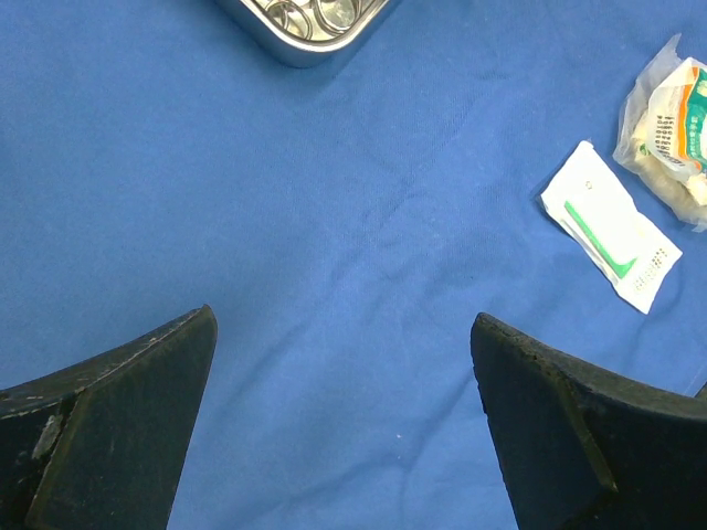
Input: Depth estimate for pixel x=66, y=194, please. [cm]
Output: roughly 22.0cm
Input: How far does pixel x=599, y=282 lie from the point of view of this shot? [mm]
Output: roughly 312mm
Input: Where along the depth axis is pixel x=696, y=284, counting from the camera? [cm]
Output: roughly 33.8cm
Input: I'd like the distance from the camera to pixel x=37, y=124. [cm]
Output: roughly 21.4cm
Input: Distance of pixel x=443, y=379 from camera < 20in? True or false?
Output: true
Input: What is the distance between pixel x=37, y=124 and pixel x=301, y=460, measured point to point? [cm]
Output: roughly 23.1cm
